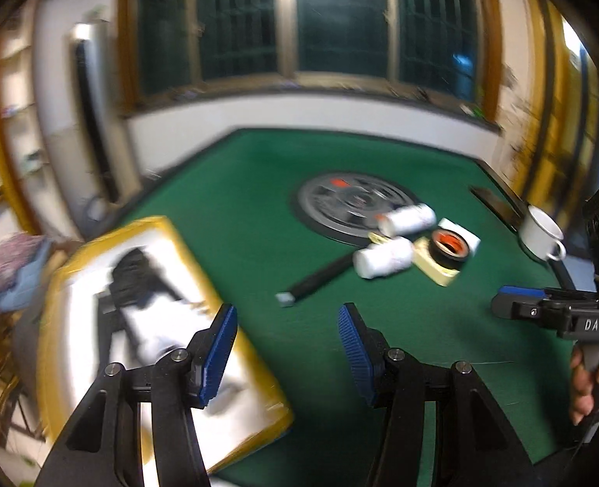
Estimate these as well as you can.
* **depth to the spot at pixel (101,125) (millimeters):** 979
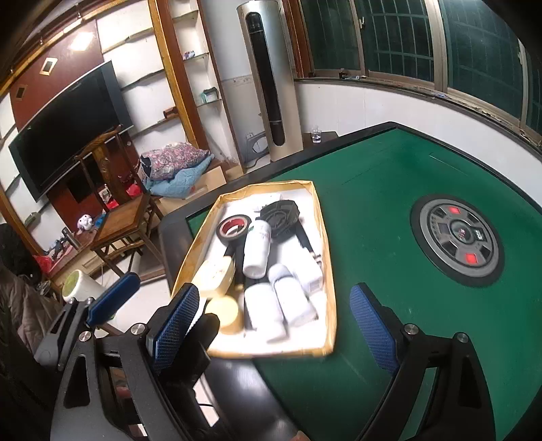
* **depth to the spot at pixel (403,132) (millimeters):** 529
